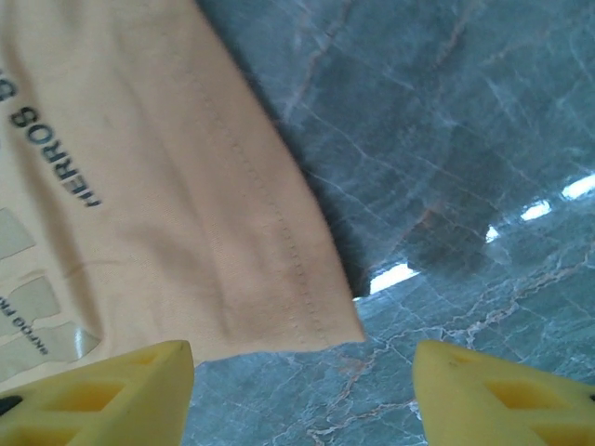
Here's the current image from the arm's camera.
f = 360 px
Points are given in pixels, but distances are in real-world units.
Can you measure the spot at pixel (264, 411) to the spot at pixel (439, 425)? About 99 millimetres.
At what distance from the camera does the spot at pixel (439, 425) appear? About 77 millimetres.
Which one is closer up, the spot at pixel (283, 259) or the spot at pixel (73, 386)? The spot at pixel (73, 386).
